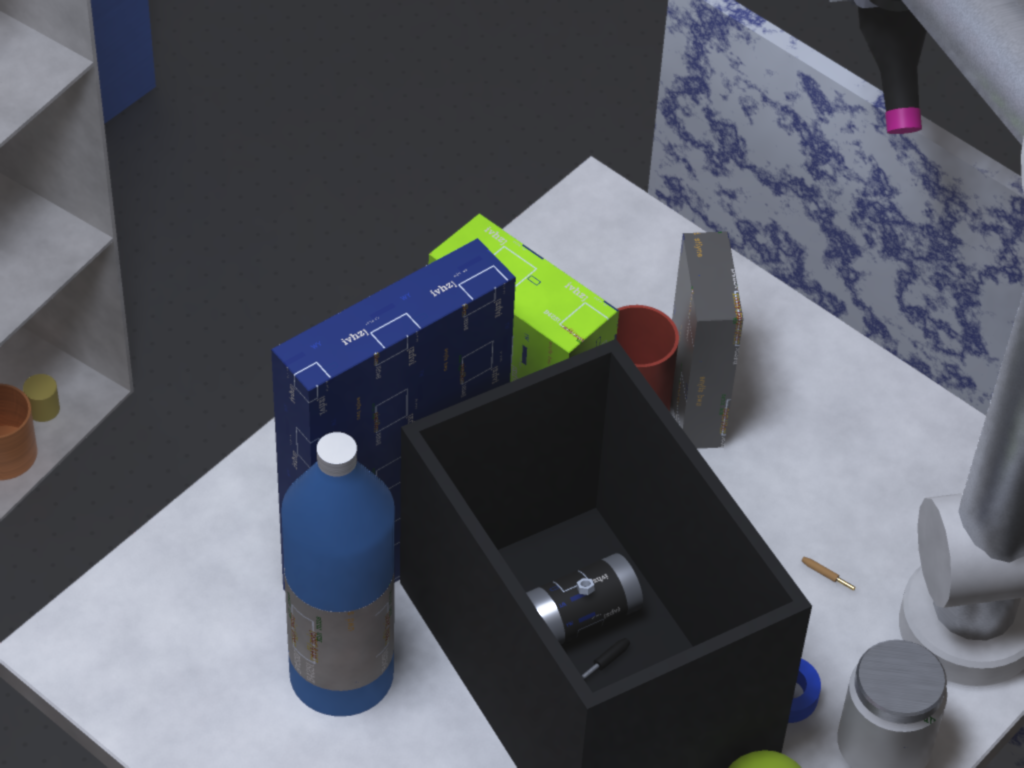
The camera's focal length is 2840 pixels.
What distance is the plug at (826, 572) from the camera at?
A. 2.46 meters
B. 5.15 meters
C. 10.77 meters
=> A.
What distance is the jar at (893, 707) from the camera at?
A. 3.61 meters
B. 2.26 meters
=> B.
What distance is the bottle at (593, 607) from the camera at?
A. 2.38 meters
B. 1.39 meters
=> A.
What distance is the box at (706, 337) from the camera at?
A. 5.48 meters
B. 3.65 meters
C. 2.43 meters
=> C.
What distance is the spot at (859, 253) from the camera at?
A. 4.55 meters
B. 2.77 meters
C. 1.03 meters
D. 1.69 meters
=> B.
